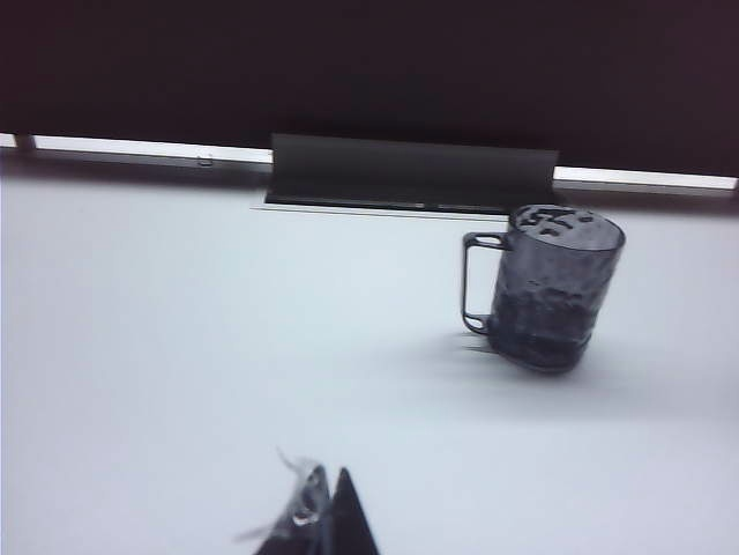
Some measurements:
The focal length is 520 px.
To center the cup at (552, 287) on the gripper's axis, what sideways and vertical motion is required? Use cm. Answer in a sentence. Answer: It's 12.1 cm to the right and 9.3 cm down in the gripper's frame.
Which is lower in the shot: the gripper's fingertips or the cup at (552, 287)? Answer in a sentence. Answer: In the shot, the gripper's fingertips appear lower than the cup at (552, 287).
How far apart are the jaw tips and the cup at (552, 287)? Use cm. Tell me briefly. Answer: The cup at (552, 287) lies roughly 28.1 cm from the fingertips.
